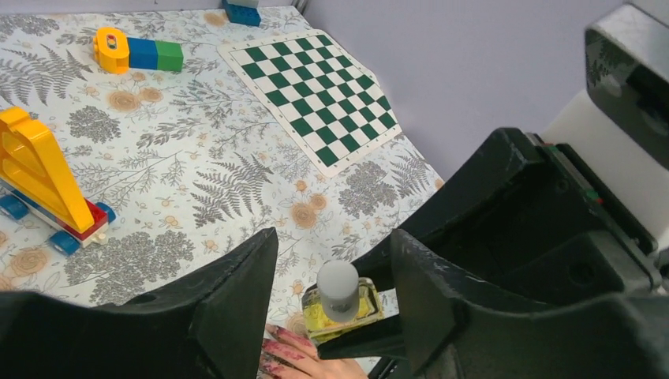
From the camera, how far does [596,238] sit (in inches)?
4.16

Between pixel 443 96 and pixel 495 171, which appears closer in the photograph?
pixel 495 171

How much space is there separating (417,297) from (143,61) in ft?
1.926

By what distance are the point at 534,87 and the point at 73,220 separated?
730 millimetres

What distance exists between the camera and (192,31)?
63.4 cm

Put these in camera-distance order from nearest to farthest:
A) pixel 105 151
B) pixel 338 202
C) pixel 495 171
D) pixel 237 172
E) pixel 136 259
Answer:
pixel 495 171 < pixel 136 259 < pixel 105 151 < pixel 237 172 < pixel 338 202

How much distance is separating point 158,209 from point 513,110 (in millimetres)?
652

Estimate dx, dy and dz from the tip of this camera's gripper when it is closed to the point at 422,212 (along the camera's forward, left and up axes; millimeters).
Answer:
(6, -42, 10)

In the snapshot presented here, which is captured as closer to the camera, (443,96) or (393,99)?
(443,96)

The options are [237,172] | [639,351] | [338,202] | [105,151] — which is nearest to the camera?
[639,351]

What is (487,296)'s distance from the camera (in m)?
0.074

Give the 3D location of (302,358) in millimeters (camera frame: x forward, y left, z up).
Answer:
(400, 40, -195)

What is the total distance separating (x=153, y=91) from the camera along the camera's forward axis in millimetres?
526

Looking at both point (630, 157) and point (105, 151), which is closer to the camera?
point (630, 157)

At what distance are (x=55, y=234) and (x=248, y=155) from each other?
0.890 ft

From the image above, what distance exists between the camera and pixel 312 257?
514 millimetres

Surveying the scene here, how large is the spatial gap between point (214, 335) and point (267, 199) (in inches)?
18.01

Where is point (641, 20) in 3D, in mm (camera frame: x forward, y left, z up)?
(90, -82, 46)

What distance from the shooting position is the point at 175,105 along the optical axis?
53.2 cm

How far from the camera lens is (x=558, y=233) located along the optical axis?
0.126 meters

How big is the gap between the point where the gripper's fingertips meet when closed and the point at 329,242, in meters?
0.398

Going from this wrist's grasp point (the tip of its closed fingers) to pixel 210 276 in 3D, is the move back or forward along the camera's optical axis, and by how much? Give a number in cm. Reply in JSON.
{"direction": "back", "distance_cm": 6.0}

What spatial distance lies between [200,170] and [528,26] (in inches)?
24.08

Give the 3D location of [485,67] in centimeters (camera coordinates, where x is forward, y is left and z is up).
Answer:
(66.9, -29.7, 24.9)

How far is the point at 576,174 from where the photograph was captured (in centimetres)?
12.5

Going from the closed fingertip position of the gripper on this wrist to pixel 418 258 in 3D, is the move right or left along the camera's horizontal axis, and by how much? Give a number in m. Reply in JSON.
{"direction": "right", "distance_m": 0.027}

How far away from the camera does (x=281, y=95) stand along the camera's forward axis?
659 mm
